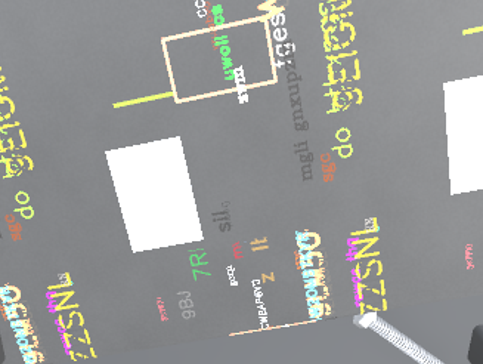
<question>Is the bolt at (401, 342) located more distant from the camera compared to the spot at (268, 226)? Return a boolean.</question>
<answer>True</answer>
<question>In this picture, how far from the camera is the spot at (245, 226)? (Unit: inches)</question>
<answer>Approximately 5.7 in</answer>
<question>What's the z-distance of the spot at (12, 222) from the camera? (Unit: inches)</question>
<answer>Approximately 5.7 in</answer>
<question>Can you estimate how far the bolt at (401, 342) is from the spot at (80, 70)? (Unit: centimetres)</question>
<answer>Approximately 12.8 cm</answer>
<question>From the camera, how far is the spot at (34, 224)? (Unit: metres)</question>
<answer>Approximately 0.145 m</answer>
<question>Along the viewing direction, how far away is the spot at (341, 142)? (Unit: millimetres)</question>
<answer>Approximately 139 mm</answer>
